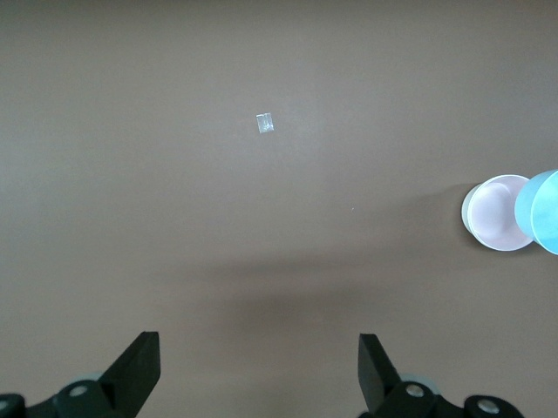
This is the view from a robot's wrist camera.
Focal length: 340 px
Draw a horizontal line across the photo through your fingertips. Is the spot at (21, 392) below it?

yes

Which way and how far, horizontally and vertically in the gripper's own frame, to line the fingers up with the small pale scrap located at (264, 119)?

left: 0.7 inches / up: 7.0 inches

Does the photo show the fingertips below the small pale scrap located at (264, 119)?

yes

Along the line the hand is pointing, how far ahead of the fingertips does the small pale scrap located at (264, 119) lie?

15.6 inches

